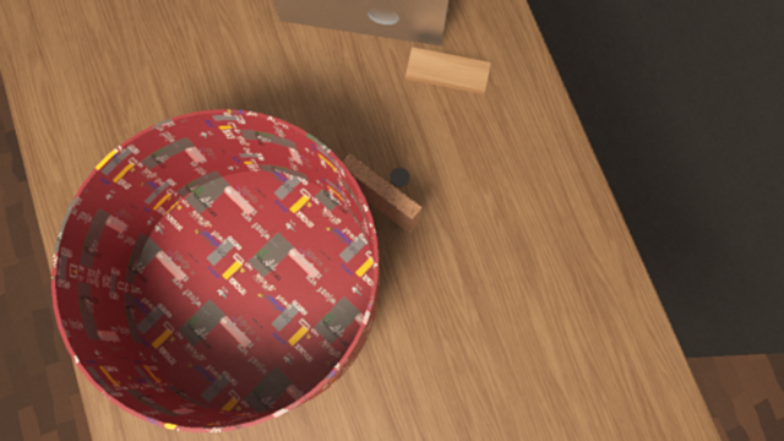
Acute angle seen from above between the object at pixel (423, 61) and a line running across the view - 12°
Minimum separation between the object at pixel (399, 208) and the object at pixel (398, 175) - 0.6 in
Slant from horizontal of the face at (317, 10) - 90°
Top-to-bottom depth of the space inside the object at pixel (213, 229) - 5.7 in
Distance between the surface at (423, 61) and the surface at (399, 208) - 7.0 in
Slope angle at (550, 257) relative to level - 0°
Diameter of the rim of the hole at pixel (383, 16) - 1.2 in
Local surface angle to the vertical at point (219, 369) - 90°
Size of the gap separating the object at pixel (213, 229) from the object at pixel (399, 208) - 0.5 in
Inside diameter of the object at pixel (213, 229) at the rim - 9.3 in
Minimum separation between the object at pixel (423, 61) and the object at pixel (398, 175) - 3.7 in
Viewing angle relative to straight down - 13°
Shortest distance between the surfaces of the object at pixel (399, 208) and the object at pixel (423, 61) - 4.5 in
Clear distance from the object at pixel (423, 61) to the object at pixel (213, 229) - 5.5 in
